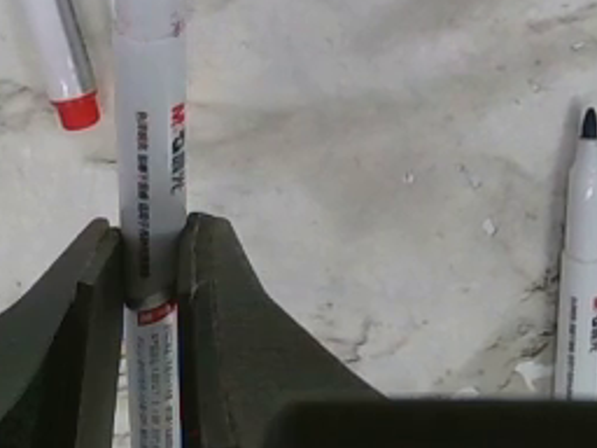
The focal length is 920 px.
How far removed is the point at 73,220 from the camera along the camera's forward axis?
0.21 meters

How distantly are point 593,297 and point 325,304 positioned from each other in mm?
63

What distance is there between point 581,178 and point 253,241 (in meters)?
0.08

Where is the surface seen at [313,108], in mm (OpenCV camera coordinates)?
(3, -26, 207)

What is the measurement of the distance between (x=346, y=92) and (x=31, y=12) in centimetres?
7.1

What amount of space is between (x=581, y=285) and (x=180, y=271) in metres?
0.12

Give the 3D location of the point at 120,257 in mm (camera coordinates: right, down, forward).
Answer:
(-26, 5, 133)

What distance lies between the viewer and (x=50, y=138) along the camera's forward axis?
20.3 centimetres

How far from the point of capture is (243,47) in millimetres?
199

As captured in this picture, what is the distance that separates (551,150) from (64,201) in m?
0.11

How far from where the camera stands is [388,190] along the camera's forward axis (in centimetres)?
21.8

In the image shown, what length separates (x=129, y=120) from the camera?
12.1 cm

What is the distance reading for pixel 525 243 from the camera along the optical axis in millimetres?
228

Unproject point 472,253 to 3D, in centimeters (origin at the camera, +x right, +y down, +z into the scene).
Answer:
(4.1, 0.6, 22.7)

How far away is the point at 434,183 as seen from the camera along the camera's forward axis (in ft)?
0.72

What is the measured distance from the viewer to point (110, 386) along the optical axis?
0.12 m

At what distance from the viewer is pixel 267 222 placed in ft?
0.71

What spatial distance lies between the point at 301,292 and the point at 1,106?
3.33 inches
